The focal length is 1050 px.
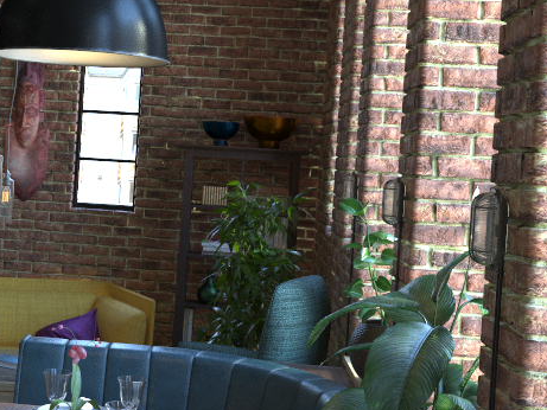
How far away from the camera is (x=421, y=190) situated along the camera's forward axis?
3.12 m

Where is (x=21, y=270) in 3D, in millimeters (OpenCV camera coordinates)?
(-1615, 430, 6629)

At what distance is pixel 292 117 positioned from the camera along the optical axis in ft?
21.8

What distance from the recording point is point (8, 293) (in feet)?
20.8

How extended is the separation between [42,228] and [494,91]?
4106 mm

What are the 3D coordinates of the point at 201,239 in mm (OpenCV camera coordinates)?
(-459, 222, 6656)

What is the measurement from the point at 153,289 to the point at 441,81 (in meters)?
3.86

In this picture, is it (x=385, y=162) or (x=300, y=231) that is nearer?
(x=385, y=162)

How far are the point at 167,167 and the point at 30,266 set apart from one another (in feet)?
3.59

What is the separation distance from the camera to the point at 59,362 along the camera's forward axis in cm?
410

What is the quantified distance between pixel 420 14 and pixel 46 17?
3.69 ft

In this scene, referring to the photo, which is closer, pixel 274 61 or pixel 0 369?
pixel 0 369

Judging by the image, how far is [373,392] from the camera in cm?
228

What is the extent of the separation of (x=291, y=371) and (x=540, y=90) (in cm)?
225

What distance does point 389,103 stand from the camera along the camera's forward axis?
433cm

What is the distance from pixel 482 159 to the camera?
3127 millimetres

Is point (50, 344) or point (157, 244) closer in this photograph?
point (50, 344)

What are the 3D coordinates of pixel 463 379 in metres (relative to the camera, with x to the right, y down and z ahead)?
(0.42, 0.39, 2.48)

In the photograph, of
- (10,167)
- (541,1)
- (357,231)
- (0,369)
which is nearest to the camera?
(541,1)

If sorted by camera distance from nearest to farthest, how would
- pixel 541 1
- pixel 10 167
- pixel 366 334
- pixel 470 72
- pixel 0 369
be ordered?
pixel 541 1, pixel 470 72, pixel 366 334, pixel 0 369, pixel 10 167

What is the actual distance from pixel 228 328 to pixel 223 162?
150cm

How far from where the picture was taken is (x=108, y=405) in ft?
10.2

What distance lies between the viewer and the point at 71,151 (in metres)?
6.61
